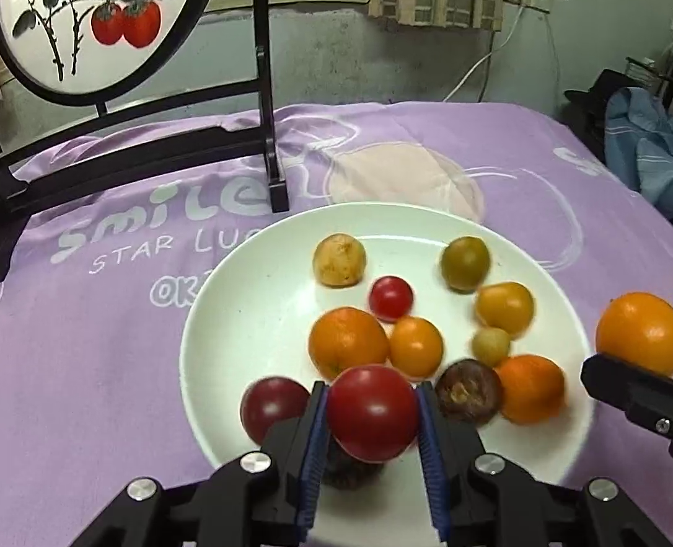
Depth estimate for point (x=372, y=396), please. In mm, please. Somewhere near 102 millimetres.
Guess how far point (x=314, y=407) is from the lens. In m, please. 0.102 metres from the camera.
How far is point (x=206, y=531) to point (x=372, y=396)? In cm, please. Approximately 6.0 centimetres.
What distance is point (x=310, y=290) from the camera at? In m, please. It's about 0.275 metres away.
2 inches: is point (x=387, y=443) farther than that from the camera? yes
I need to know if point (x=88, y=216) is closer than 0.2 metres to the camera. no
